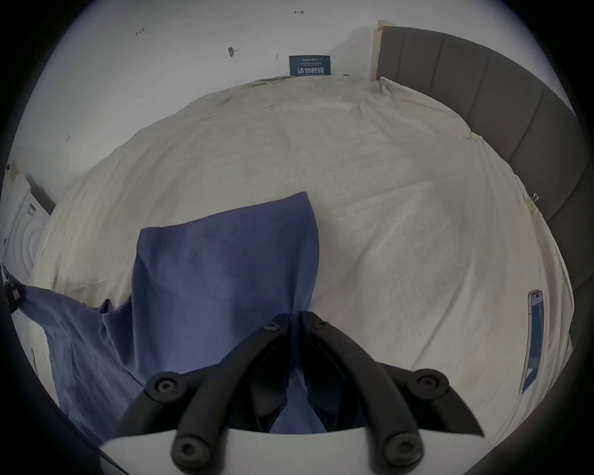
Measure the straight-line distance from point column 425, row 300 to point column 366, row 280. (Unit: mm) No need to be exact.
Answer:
54 millimeters
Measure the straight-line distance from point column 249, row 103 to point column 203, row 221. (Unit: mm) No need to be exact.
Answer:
Looks like 361 millimeters.
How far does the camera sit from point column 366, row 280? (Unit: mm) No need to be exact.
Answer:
Point column 366, row 280 sits about 121 millimeters away.
